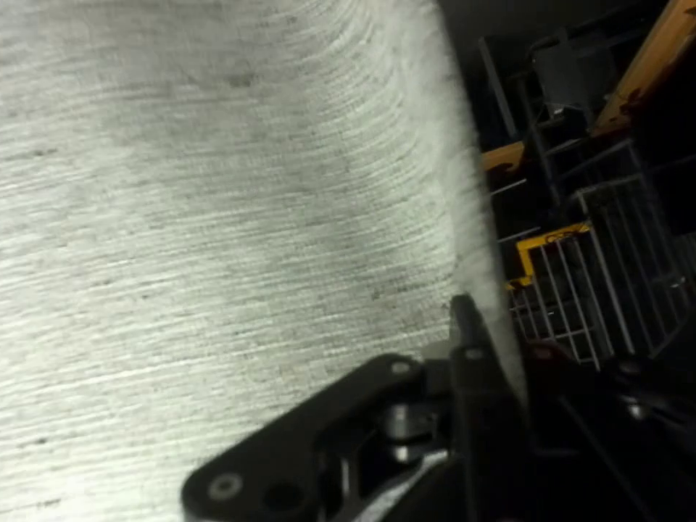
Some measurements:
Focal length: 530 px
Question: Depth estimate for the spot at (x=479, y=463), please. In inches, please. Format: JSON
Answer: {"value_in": 3.3}

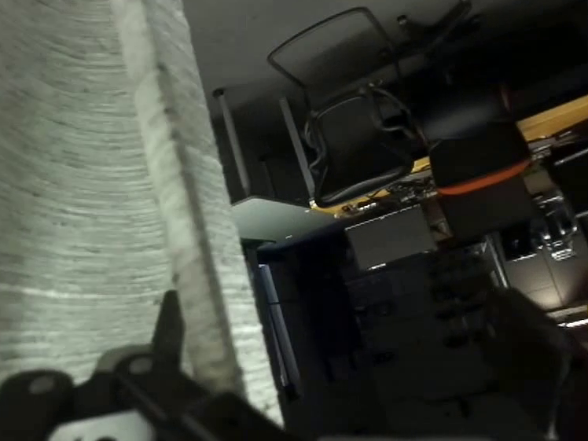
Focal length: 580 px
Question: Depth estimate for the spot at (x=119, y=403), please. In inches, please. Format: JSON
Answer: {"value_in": 4.2}

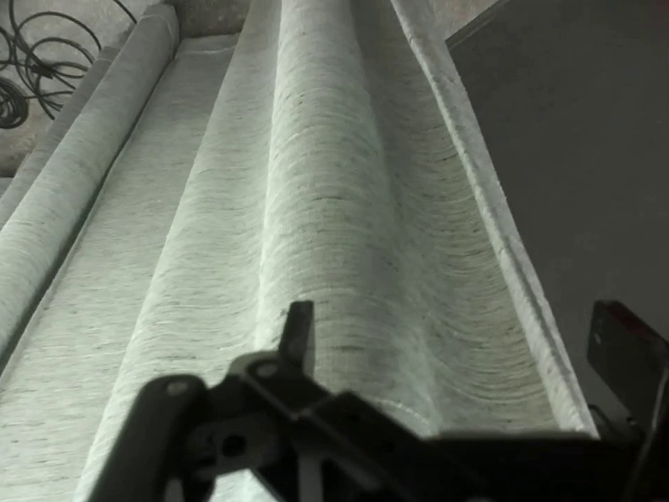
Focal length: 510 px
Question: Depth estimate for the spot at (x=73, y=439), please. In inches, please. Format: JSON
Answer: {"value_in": 21.4}

